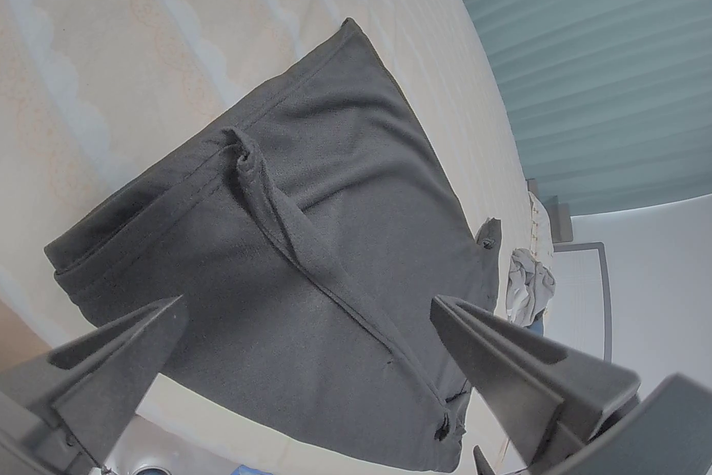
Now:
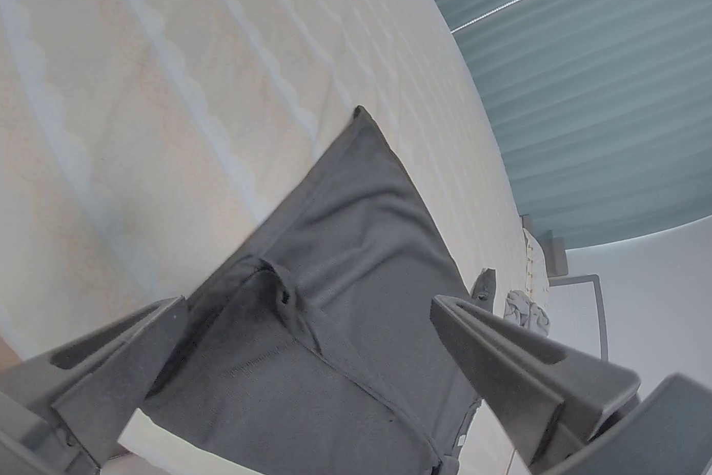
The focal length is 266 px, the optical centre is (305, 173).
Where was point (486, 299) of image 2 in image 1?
[491, 247]
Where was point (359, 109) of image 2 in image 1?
[347, 20]
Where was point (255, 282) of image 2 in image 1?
[218, 161]
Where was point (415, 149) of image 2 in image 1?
[413, 77]
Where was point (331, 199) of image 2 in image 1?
[315, 97]
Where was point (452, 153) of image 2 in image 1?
[453, 94]
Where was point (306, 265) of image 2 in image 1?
[284, 162]
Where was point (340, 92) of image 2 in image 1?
[327, 3]
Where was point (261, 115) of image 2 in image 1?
[236, 6]
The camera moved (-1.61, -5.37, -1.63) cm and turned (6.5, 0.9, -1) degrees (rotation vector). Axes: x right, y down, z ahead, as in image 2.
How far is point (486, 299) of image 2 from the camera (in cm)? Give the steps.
Same point in image 1: (491, 247)
Lens distortion: too large to triangulate
Depth ≈ 43.5 cm
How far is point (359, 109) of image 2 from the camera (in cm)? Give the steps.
Same point in image 1: (347, 20)
Lens distortion: too large to triangulate
Depth ≈ 27.0 cm
